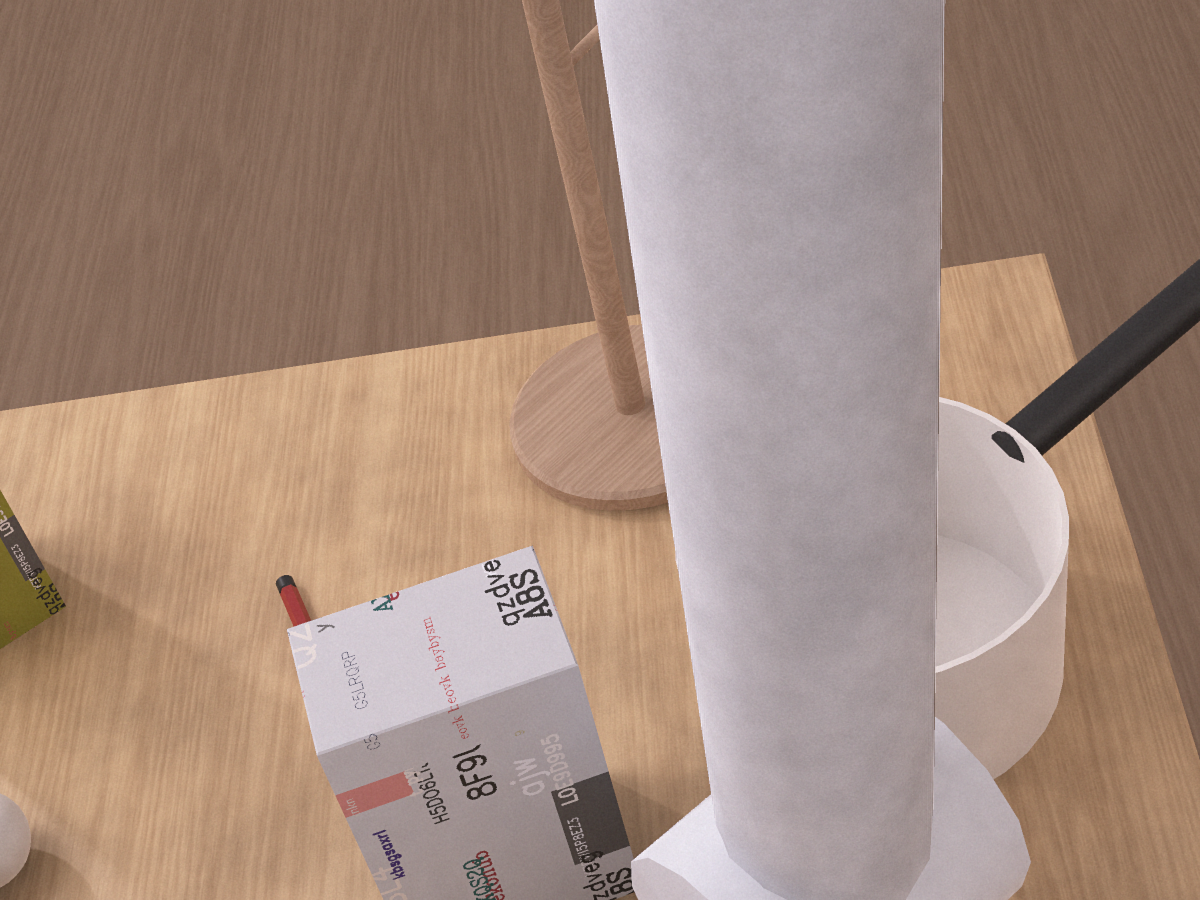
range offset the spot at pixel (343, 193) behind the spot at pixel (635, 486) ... 134.0cm
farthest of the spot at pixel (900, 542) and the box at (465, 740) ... The box at (465, 740)
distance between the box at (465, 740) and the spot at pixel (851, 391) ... 31.8cm
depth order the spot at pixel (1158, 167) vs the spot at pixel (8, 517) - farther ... The spot at pixel (1158, 167)
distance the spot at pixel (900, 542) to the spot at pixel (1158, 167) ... 170.2cm
